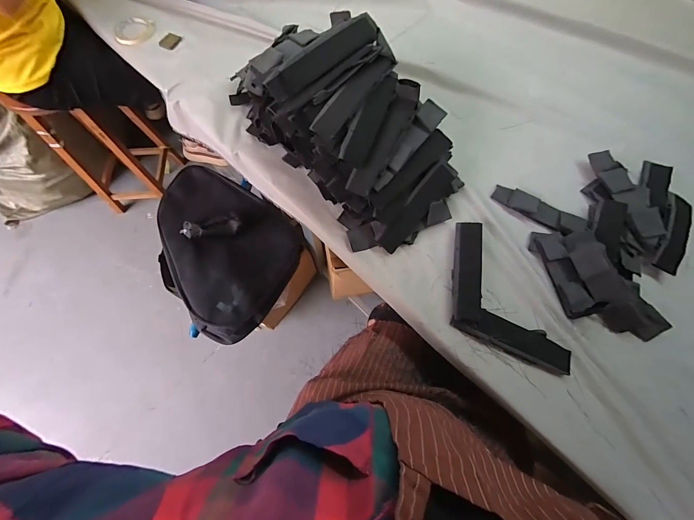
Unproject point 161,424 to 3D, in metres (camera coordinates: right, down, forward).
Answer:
(-0.668, 0.593, 1.122)

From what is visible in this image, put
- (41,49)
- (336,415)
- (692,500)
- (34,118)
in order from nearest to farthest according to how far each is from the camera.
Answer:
(336,415), (692,500), (41,49), (34,118)

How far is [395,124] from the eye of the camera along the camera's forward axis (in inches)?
21.03

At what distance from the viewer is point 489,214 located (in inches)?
24.04

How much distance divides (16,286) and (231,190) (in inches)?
46.37

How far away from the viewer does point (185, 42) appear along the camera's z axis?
0.773 meters

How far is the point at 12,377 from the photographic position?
1181 mm

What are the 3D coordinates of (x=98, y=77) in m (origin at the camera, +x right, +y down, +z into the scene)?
(-0.686, -0.502, 0.859)

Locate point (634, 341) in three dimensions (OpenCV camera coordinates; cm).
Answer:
(49.7, 14.1, 53.9)

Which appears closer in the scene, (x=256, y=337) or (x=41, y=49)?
(x=41, y=49)

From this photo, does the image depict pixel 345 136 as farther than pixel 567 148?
No

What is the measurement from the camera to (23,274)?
1350 mm

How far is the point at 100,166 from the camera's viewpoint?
1281 mm

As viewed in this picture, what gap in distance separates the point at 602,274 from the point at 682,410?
248 millimetres

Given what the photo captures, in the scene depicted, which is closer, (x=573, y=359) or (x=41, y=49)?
(x=573, y=359)

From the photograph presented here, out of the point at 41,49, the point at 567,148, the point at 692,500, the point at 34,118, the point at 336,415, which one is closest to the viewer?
the point at 336,415

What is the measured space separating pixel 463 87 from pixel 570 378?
63.2cm

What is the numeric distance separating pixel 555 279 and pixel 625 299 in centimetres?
10.2

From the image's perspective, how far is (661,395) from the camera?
52.2 cm

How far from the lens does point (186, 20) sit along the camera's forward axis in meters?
0.777

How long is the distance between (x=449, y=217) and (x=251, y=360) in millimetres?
1020

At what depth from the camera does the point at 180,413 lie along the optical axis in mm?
1163

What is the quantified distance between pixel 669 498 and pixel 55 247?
2.068 metres
